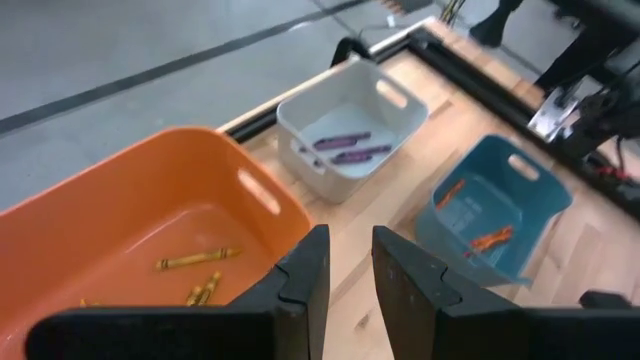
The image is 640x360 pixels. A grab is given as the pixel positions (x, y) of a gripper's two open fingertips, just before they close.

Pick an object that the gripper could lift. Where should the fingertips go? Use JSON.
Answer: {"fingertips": [[485, 215], [535, 260]]}

